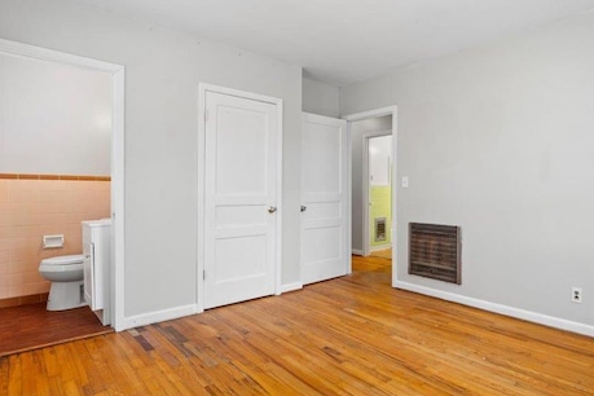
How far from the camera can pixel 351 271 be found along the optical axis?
4.91 metres

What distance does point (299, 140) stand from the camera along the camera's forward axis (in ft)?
13.4

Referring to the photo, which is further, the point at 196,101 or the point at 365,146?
the point at 365,146

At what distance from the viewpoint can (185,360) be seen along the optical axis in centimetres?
242

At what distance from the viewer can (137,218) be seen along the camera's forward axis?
10.1 feet

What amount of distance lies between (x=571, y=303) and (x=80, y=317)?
4.08 m

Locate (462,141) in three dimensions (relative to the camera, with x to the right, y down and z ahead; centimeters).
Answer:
(162, -55, 343)

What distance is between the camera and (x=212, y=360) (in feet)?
7.89

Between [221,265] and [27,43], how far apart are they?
2163mm

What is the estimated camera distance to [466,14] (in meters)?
2.77

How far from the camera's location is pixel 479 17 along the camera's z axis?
2800mm

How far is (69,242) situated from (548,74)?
4.76m

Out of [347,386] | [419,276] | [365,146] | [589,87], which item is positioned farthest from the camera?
[365,146]

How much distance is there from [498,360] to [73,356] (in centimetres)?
279

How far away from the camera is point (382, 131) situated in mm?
5806

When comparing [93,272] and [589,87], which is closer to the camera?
[589,87]

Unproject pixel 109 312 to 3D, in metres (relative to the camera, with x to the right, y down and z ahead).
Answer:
(-1.48, 0.92, 3.10)

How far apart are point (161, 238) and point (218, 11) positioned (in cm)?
186

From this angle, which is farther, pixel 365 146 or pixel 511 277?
pixel 365 146

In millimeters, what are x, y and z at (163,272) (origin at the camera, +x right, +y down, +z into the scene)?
(-1092, 625, 3192)

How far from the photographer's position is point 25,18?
8.85 feet

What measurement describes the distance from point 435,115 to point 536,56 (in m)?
1.02

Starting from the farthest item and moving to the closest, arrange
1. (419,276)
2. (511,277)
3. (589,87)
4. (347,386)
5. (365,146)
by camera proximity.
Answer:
(365,146) > (419,276) > (511,277) > (589,87) > (347,386)
